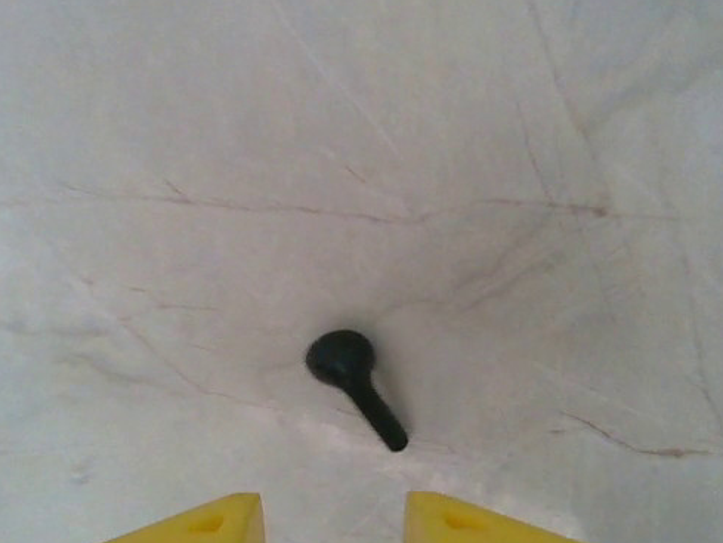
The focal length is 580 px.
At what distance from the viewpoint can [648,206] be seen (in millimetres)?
120

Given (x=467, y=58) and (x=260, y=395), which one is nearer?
(x=467, y=58)

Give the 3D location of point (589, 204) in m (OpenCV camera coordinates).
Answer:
(0.047, -0.013, 0.123)

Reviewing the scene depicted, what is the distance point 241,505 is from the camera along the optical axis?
81mm

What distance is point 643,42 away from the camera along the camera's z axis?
0.117 m

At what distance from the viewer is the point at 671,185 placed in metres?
0.119

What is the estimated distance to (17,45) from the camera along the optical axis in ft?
0.497

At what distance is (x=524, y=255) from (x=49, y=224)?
12.6 centimetres

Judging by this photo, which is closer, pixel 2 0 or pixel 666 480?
pixel 666 480

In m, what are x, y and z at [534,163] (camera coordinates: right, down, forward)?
(0.036, -0.022, 0.125)

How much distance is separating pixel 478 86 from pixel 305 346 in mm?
71

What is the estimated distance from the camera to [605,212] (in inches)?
4.82

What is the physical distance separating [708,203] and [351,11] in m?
0.083

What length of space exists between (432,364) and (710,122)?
73mm

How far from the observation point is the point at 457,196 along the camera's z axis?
0.129 metres

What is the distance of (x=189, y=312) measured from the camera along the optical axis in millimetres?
151

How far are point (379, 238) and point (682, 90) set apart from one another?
2.59 inches

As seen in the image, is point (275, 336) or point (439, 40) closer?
point (439, 40)

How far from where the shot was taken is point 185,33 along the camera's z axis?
13.9 centimetres

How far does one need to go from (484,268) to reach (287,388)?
58 mm

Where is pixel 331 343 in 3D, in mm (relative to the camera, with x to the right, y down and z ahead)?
(-7, 17, 132)
